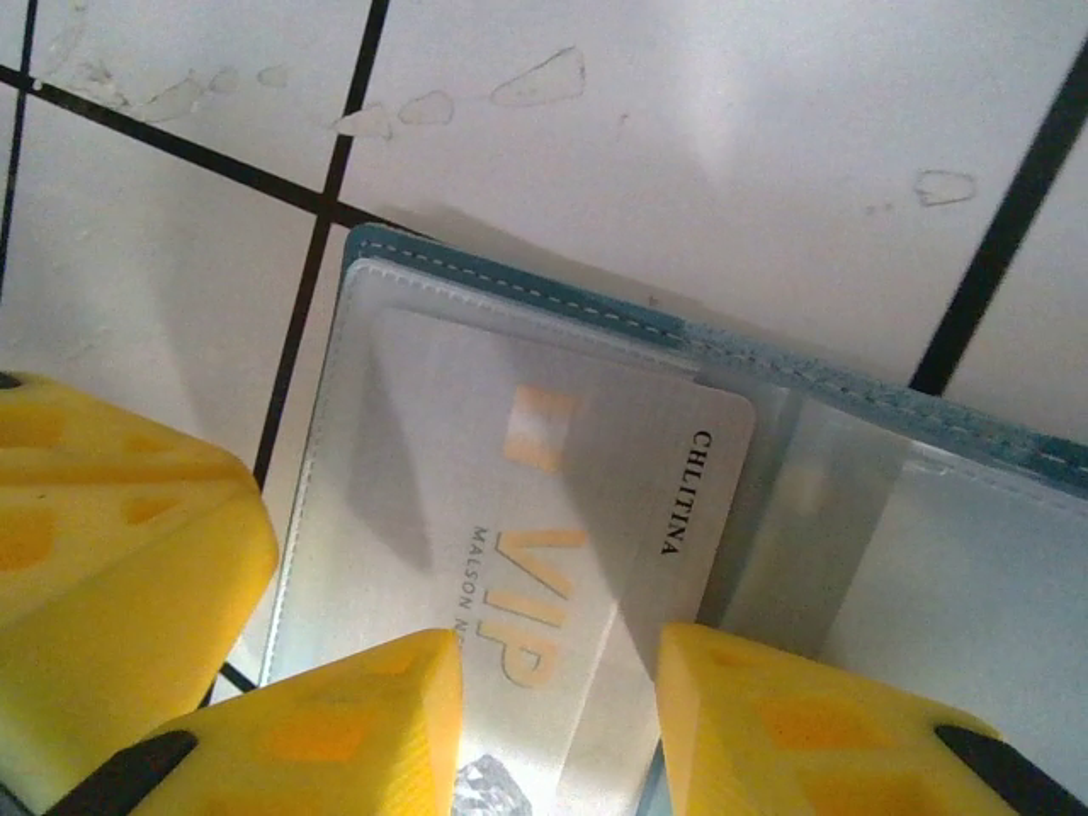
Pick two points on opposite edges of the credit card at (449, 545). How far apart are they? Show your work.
True size ~ 6.2 cm
Endpoints: (300, 498), (681, 620)
Apparent size = sqrt((681 - 300)**2 + (620 - 498)**2) = 400 px
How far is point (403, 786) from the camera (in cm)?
6.3
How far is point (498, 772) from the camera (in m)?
0.103
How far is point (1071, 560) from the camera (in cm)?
7.1
